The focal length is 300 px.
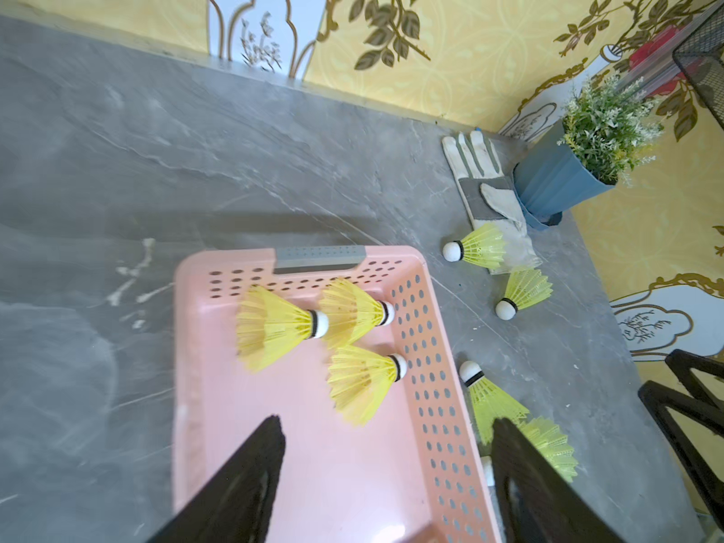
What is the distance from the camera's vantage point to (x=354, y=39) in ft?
1.335

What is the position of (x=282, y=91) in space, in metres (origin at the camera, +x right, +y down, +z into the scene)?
(-0.104, -0.225, 0.406)

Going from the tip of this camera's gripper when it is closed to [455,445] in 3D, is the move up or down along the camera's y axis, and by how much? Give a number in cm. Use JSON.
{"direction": "down", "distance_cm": 9.8}

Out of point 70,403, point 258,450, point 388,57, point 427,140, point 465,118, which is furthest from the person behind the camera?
point 465,118

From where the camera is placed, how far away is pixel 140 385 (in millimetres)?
249

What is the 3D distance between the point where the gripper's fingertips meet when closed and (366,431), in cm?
23.0

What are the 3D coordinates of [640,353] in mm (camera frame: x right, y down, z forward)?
(568, 155, 581)

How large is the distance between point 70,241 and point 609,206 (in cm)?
86.2

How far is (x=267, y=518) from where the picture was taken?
0.291ft

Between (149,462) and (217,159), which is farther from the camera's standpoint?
(217,159)

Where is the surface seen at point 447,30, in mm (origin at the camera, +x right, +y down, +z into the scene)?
(125, -327, 422)

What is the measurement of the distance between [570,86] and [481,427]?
0.614 m

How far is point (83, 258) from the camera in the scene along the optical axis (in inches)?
10.30

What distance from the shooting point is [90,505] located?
0.719ft

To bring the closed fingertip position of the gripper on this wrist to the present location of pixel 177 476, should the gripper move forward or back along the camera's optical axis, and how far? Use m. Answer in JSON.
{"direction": "forward", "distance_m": 0.082}

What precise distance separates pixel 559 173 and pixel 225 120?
1.593ft

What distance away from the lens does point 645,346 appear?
57.3 centimetres

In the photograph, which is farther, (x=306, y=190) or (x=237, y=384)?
(x=306, y=190)

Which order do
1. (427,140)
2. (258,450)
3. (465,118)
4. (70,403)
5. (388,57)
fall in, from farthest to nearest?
1. (465,118)
2. (427,140)
3. (388,57)
4. (70,403)
5. (258,450)

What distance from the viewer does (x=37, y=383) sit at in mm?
229

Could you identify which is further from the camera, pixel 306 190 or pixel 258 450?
pixel 306 190

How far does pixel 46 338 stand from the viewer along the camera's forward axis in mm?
238

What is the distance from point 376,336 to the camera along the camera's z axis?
1.116 ft

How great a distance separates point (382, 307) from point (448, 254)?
147mm

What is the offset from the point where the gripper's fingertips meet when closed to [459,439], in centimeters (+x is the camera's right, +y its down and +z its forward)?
(8.0, 9.1, 17.0)

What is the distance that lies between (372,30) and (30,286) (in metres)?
0.439

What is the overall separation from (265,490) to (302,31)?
0.460 metres
